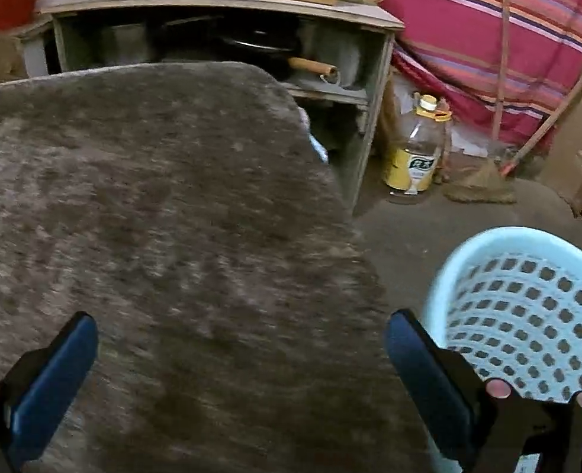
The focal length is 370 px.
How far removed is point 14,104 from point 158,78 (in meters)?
0.18

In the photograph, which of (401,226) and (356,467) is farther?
(401,226)

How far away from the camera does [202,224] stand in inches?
8.64

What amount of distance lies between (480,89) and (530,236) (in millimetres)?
1106

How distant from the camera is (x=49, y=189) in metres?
0.22

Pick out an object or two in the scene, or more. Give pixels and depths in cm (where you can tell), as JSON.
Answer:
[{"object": "low cabinet", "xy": [221, 20], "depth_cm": 75.6}, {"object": "oil bottle", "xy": [417, 156], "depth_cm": 100.1}, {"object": "light blue trash basket", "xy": [547, 322]}]

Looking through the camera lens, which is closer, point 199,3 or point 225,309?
point 225,309

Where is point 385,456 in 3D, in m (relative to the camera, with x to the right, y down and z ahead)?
(0.043, 0.093, 0.132)

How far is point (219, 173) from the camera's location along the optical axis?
0.26m

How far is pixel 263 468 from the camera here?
0.13 meters

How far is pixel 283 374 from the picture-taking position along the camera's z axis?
0.16m

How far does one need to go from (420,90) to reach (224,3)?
793 millimetres

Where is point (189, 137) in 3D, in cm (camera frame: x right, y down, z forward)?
(-8.4, -8.3, 28.8)

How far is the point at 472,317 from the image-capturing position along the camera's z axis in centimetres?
30.4

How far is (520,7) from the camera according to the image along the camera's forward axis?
89.0cm

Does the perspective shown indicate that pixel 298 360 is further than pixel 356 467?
Yes

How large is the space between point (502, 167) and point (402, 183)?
0.55 meters

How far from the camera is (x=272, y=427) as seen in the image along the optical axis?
0.14 meters
